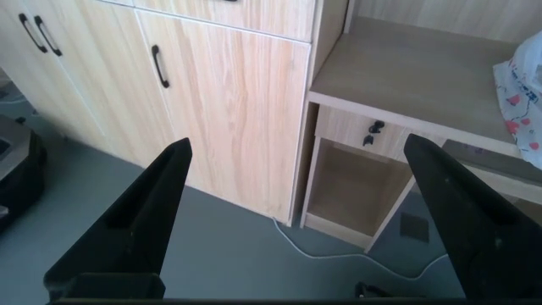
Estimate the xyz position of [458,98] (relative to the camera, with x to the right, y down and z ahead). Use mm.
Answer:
(426, -139, 625)

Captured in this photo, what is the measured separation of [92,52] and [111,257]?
3.066 feet

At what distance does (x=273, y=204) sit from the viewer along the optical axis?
102.1 cm

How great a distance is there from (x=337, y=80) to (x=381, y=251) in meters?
0.724

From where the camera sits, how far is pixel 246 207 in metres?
1.114

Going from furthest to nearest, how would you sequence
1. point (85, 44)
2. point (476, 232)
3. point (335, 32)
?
1. point (85, 44)
2. point (335, 32)
3. point (476, 232)

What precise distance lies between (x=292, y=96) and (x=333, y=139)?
157 millimetres

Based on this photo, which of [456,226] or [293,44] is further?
[293,44]

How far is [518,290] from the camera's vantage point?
0.234 ft

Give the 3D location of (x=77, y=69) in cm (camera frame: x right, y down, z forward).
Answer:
(-62.2, -29.1, 88.9)

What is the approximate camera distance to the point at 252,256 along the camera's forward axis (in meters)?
1.060

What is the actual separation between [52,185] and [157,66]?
0.910 metres

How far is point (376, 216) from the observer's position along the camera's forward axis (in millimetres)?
1044

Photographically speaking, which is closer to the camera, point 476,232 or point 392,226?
point 476,232

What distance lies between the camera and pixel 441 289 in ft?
3.217

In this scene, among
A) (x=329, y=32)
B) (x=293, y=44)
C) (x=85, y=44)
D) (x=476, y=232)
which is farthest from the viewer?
(x=85, y=44)

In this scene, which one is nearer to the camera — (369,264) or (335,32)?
(335,32)

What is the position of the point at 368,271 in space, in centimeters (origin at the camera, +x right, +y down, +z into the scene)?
(36.1, 41.0, 102.2)

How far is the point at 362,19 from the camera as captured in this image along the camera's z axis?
85.4 cm

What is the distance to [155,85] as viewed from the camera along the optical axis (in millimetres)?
800

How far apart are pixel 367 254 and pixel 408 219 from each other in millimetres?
246

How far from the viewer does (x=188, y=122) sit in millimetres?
867

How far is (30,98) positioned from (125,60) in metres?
0.705
